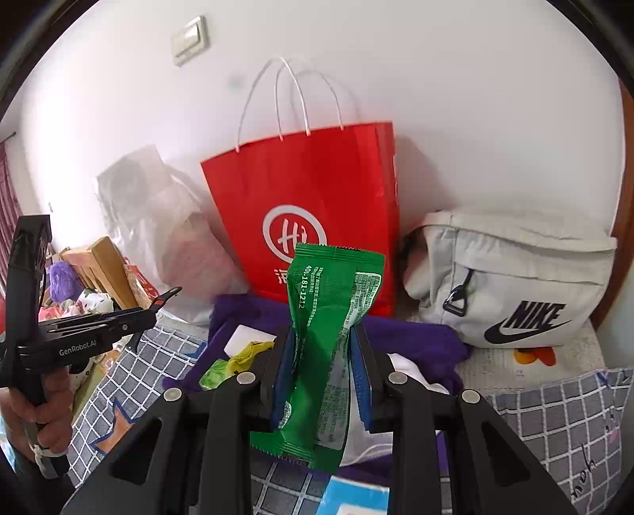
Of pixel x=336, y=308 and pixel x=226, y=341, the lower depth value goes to pixel x=336, y=308.
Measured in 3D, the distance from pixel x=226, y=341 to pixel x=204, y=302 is eight centimetres.
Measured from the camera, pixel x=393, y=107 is twenty-seven centimetres away.
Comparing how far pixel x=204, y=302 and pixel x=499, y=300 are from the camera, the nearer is pixel x=499, y=300.
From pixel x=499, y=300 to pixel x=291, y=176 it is twenty-eight centimetres.
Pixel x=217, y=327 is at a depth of thirty-six centimetres.
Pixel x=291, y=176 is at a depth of twenty-five centimetres.
